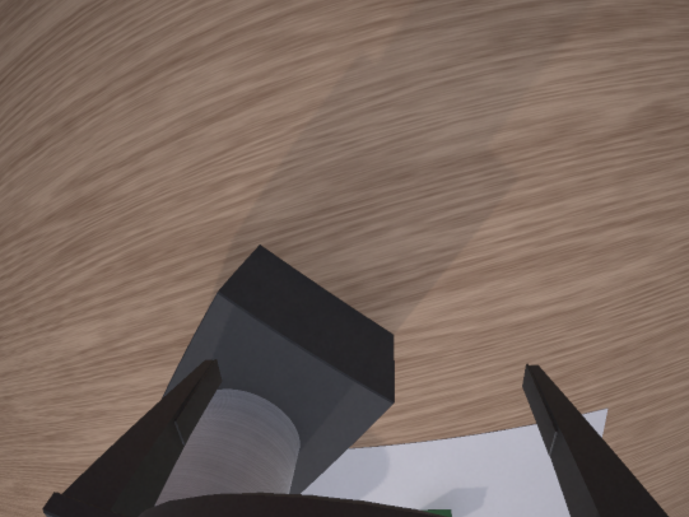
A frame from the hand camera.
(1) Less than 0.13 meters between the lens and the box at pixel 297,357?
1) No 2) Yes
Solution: 1) No
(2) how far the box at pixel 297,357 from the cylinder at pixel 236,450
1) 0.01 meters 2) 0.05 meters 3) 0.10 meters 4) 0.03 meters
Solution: 2) 0.05 meters
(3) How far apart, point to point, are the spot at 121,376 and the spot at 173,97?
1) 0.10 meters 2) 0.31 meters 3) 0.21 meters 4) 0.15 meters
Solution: 3) 0.21 meters
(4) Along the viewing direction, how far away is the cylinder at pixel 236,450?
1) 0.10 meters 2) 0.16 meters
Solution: 2) 0.16 meters
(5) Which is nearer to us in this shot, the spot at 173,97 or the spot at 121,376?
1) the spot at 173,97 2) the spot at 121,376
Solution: 1) the spot at 173,97
